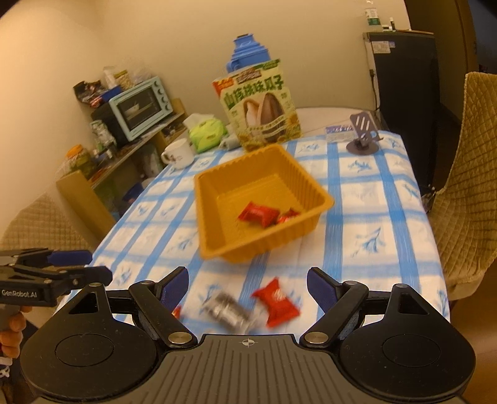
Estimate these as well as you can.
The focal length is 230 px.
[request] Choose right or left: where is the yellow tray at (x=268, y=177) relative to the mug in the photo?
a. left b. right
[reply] b
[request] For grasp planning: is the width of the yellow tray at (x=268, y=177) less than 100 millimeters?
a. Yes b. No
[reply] b
